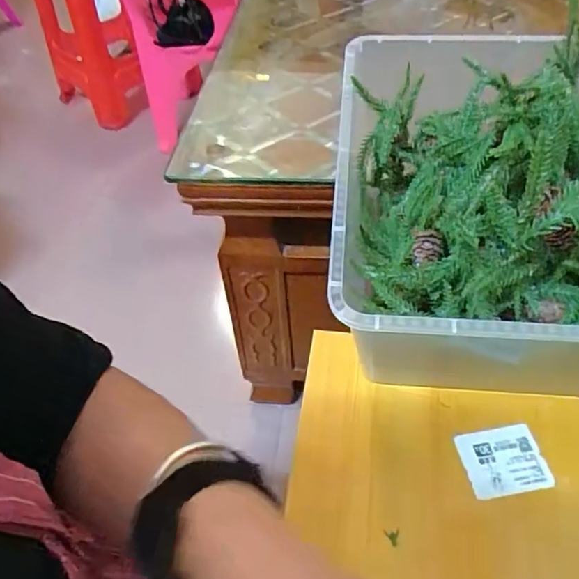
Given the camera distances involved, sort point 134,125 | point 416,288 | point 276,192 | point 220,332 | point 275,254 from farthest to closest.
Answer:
point 220,332, point 134,125, point 275,254, point 276,192, point 416,288

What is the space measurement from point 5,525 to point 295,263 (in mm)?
525

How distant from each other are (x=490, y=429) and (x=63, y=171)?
2.027m

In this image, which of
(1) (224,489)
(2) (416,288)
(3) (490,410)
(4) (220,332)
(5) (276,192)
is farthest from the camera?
(4) (220,332)

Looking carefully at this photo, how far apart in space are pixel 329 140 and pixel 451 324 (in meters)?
0.391

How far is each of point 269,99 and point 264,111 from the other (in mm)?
35

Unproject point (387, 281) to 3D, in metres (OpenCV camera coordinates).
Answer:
(0.066, -0.006, 0.353)

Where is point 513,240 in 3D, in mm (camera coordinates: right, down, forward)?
(138, -31, 320)

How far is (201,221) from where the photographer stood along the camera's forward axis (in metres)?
1.827

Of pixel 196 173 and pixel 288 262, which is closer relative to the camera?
pixel 196 173

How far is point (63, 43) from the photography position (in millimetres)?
1789

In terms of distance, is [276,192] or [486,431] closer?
[486,431]

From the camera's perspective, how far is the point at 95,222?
2034 millimetres

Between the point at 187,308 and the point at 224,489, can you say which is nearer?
the point at 224,489

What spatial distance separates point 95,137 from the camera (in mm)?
1940

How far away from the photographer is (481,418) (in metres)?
0.410

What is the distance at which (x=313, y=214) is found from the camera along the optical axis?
24.47 inches

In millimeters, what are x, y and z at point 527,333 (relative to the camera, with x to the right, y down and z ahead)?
(135, 25, 296)

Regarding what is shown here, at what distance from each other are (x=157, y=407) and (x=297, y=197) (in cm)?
34.4

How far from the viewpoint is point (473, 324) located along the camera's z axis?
296mm

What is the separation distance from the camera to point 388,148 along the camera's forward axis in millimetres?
467

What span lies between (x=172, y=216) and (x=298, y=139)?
1307mm

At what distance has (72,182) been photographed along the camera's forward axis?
2041 millimetres
